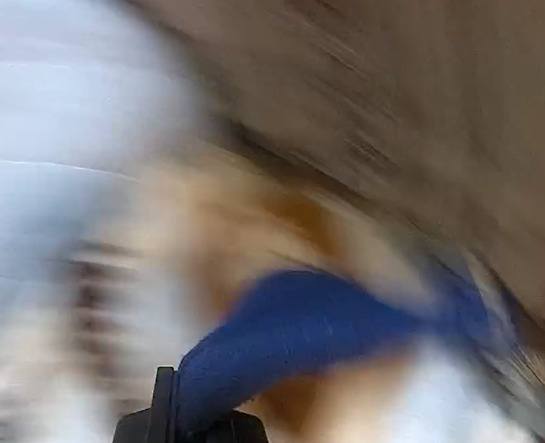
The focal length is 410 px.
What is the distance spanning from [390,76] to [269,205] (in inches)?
4.51

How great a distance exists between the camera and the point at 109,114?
29.7 cm

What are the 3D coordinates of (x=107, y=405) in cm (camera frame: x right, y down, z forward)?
(-10.0, 11.5, 22.4)

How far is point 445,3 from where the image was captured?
15.1cm

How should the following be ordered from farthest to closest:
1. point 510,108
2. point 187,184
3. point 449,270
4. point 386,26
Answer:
1. point 187,184
2. point 449,270
3. point 386,26
4. point 510,108

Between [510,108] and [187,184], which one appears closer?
[510,108]

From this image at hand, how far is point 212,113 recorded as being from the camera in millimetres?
344

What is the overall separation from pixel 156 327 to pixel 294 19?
0.203 meters

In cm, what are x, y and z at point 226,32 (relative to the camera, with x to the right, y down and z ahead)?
(-2.7, -13.9, 28.0)

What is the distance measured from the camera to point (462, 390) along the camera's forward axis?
0.177 metres

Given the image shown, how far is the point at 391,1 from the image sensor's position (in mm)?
173

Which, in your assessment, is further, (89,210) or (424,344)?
(89,210)

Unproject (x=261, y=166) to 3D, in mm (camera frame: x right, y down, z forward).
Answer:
(-8, -43, 320)

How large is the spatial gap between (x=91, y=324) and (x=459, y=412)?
0.731 feet

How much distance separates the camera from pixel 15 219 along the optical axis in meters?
0.259

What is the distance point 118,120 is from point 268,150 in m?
0.122

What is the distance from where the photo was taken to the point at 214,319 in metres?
0.226

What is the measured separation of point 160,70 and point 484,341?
300 millimetres

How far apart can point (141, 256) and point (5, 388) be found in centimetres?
13.4

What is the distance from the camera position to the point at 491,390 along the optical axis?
17.2 cm

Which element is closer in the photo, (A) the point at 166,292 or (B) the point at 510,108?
(B) the point at 510,108

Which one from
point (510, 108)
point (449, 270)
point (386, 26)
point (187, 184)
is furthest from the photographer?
point (187, 184)

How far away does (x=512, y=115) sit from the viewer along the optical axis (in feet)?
0.543
